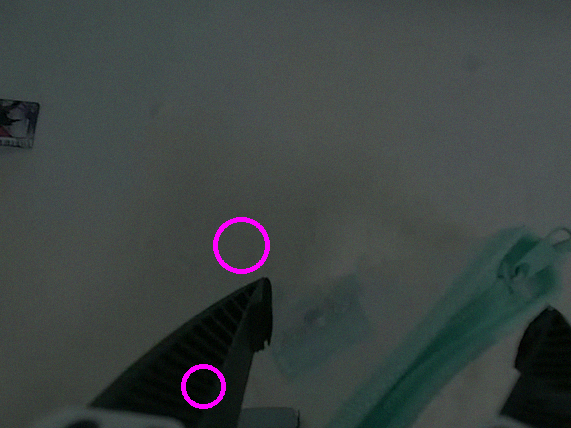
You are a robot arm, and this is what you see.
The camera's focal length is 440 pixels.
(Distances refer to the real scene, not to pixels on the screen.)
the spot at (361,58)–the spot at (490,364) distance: 26.4 cm.
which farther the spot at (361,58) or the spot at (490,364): The spot at (361,58).
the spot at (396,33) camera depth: 38.7 cm.
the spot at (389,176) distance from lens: 34.8 cm.
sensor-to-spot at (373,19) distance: 39.7 cm.
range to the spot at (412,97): 36.4 cm.
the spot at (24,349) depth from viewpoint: 37.7 cm.
